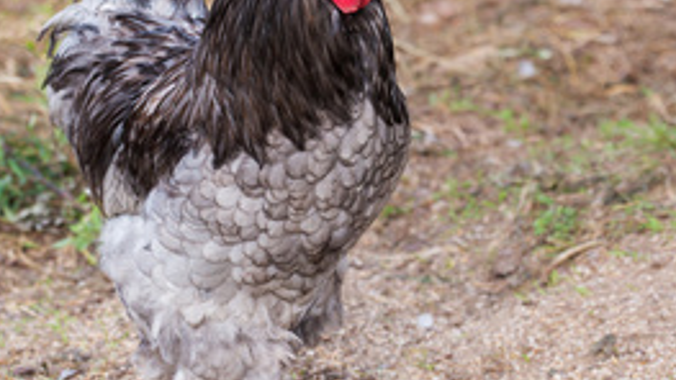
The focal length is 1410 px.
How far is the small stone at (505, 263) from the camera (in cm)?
479.3
